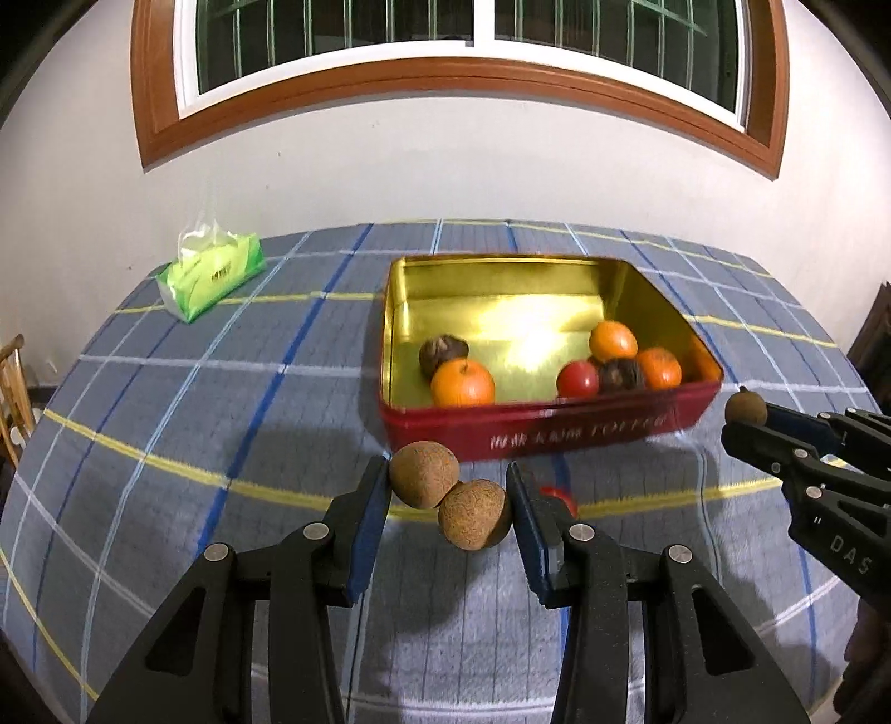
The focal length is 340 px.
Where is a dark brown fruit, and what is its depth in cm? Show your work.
Location: (444, 348)
Endpoints: (420, 365), (461, 339)
Apparent span = √((461 − 420)² + (365 − 339)²) = 49 px
Real span ≈ 3.6 cm
Depth = focal length × real span ÷ apparent span = 340 × 3.6 ÷ 49 = 25.0 cm
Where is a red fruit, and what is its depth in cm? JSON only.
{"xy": [579, 378], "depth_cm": 21.4}
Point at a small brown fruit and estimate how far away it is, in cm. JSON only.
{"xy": [474, 511], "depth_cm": 9.8}
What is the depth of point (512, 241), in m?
0.44
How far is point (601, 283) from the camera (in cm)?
32.1
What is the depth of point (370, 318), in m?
0.31
